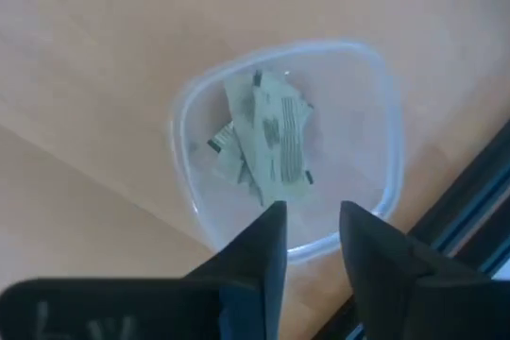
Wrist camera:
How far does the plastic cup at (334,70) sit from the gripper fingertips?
4 inches.
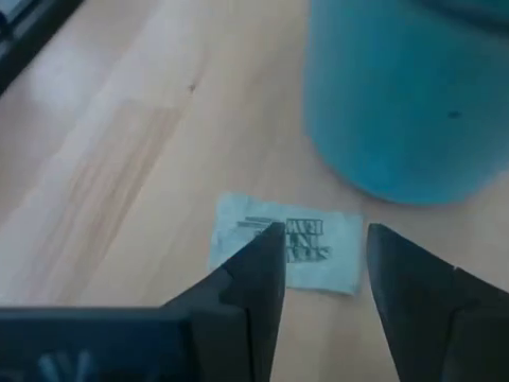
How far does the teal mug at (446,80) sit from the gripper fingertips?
2 inches.
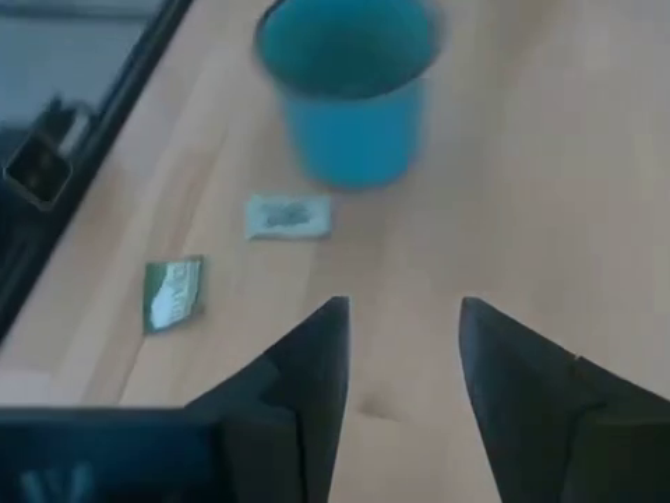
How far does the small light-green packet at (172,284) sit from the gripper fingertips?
9 inches.
